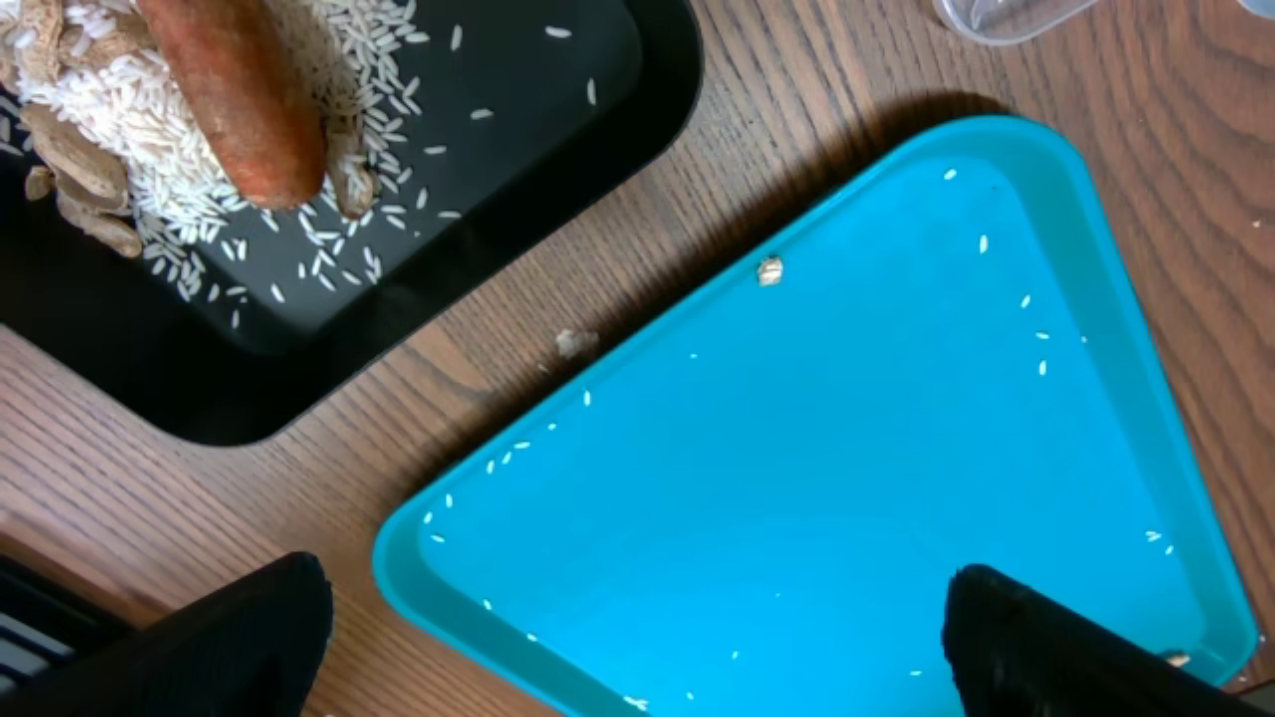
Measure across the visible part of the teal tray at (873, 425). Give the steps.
True size ~ 31.3 cm
Edge pixels: (446, 640), (1161, 374)
Size in the image = sqrt((1161 - 446)**2 + (640 - 374)**2) = 763 px
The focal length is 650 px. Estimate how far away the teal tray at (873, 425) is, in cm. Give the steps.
Depth = focal length * true size / size in the image = 650 * 31.3 / 763 = 26.7 cm
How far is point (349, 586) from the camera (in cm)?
28.3
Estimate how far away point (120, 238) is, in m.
0.192
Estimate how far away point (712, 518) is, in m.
0.280
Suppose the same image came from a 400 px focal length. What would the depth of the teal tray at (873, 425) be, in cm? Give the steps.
Depth = focal length * true size / size in the image = 400 * 31.3 / 763 = 16.4 cm
